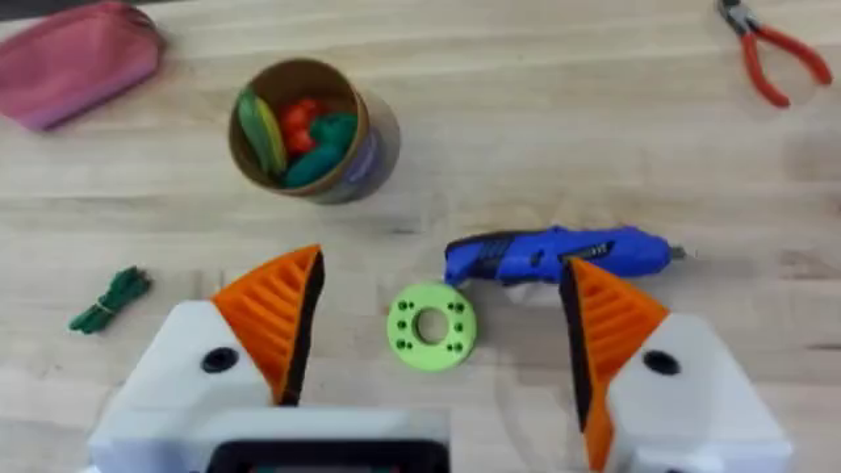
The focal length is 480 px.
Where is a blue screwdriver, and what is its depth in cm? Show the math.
Pixel: (513, 258)
Edges: (445, 258), (684, 250)
Span in the image = √((684 - 445)² + (258 - 250)²) = 239 px
Physical span ≈ 22.0 cm
Distance = focal length × physical span / span in the image = 480 × 22.0 / 239 = 44.2 cm
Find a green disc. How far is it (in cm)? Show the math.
Pixel: (427, 296)
Edges: (386, 327), (476, 327)
Span in the image = 476 - 386 = 90 px
Physical span ≈ 8.9 cm
Distance = focal length × physical span / span in the image = 480 × 8.9 / 90 = 47.5 cm
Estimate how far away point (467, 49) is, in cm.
53.9
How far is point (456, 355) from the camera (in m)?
0.460
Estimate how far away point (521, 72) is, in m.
0.519
